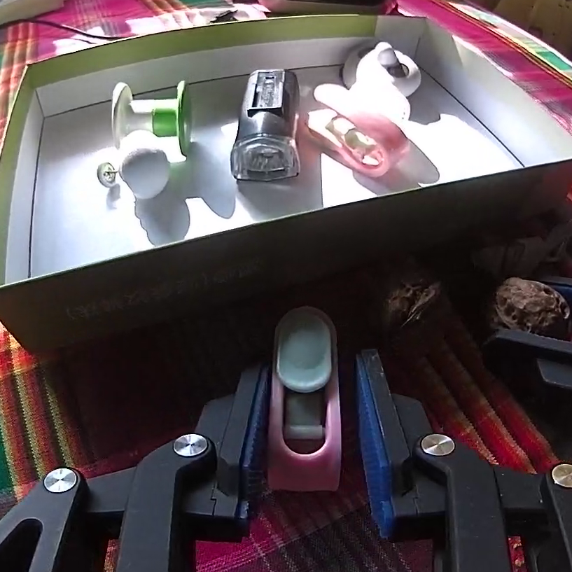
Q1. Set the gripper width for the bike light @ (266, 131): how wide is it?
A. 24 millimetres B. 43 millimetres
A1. A

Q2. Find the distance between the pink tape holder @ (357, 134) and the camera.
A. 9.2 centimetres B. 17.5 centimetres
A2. B

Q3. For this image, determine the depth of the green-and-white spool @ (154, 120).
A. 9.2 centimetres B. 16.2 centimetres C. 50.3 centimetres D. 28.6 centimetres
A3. B

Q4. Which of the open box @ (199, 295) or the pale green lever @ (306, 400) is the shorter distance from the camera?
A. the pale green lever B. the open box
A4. A

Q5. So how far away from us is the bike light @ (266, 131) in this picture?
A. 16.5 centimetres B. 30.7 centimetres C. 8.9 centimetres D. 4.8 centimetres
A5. A

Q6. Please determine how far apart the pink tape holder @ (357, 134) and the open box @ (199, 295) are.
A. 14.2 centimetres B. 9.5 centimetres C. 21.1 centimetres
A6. B

